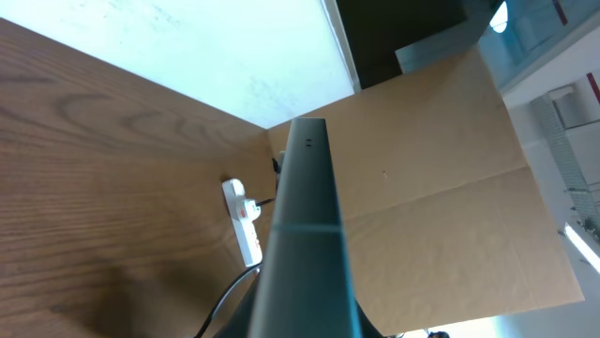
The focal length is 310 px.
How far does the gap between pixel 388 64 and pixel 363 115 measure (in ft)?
0.626

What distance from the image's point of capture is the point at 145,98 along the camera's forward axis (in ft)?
1.855

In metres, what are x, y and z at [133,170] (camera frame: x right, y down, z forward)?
(-0.267, 0.002, 0.479)

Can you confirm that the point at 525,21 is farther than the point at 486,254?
Yes

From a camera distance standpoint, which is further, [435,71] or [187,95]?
[435,71]

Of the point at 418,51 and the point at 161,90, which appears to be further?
the point at 418,51

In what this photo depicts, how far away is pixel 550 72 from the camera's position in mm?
2081

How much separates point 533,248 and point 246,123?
956mm

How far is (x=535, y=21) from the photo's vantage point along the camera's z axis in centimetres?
257.0

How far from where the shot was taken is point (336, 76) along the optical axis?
88.0 centimetres

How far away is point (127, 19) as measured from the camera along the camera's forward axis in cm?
42.9

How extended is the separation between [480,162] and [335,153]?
1.519ft

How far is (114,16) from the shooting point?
1.371ft

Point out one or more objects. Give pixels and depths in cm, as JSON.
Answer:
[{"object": "brown cardboard panel", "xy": [441, 188], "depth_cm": 97.4}]

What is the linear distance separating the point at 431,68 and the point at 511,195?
0.467 metres

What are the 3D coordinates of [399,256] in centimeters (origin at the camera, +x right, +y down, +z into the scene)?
(32.1, 28.8, 100.3)

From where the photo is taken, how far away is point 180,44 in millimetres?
522

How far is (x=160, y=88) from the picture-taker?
621 mm
